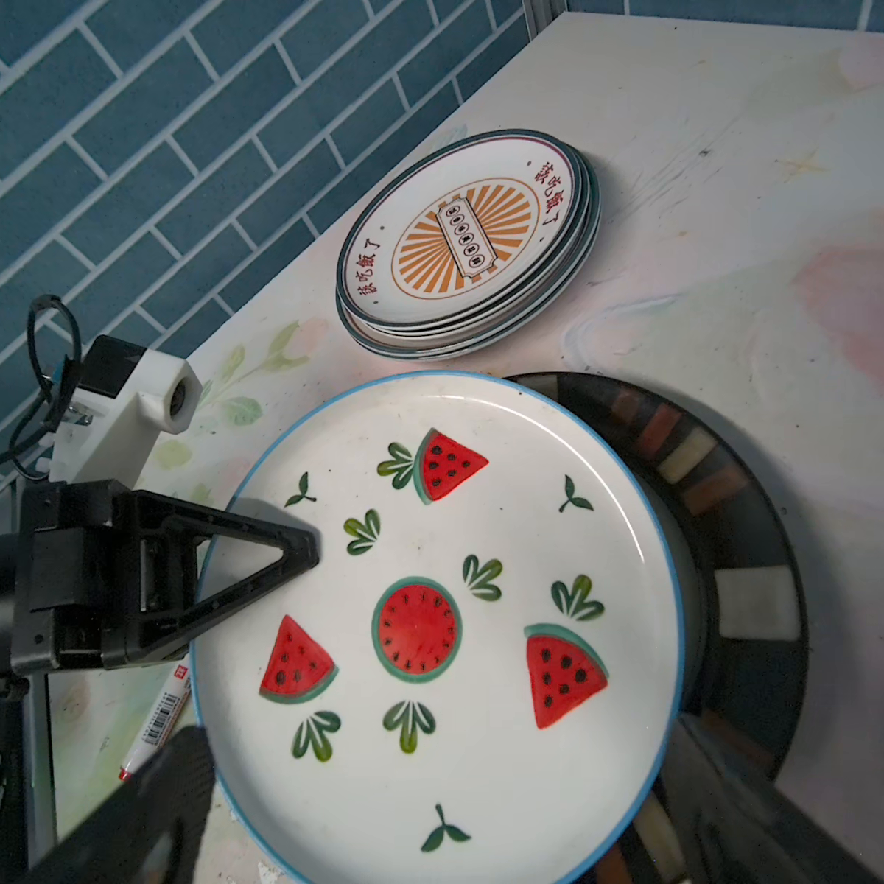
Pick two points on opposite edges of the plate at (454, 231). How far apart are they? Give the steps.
Actual size ≈ 18.4 cm
Opposite edges: (341, 302), (575, 156)
Size in the image = √((575 - 341)² + (302 - 156)²) = 276 px
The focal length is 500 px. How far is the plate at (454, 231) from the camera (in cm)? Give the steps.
Distance from the camera = focal length · actual size / size in the image = 500 · 18.4 / 276 = 33.3 cm
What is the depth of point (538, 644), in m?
0.20
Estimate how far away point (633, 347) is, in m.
0.29
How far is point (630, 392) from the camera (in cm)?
25.1
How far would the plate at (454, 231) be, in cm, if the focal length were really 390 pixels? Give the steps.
Distance from the camera = focal length · actual size / size in the image = 390 · 18.4 / 276 = 26.0 cm
